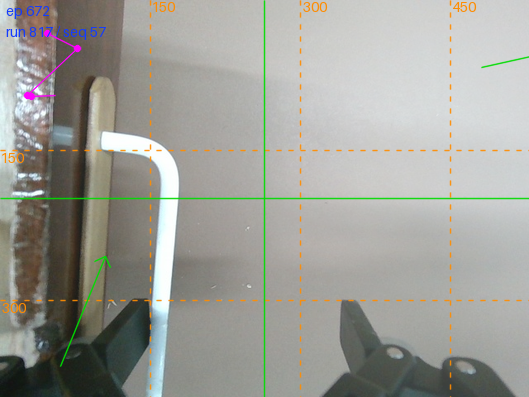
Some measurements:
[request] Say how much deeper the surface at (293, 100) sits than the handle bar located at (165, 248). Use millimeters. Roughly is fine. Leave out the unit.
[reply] 152
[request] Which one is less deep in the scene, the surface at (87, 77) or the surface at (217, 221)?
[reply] surface at (87, 77)
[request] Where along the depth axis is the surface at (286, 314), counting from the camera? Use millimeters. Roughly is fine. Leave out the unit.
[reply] 307
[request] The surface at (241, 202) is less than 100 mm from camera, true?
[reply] no
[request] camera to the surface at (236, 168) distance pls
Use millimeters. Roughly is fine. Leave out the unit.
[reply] 283
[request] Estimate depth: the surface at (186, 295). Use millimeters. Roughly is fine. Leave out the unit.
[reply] 290
